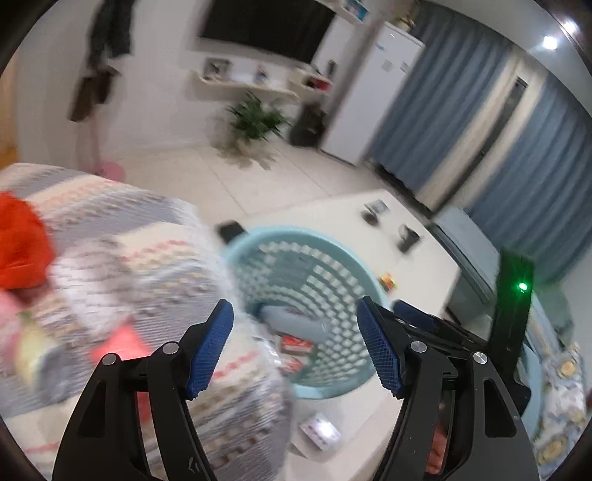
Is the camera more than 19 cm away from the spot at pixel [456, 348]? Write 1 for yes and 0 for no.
0
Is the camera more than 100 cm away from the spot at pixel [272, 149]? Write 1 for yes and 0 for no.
1
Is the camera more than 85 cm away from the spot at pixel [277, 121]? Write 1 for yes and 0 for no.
1
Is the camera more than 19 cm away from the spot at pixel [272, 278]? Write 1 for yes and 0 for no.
1
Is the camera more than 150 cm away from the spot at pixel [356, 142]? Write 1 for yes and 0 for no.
1
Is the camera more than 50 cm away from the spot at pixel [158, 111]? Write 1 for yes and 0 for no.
1
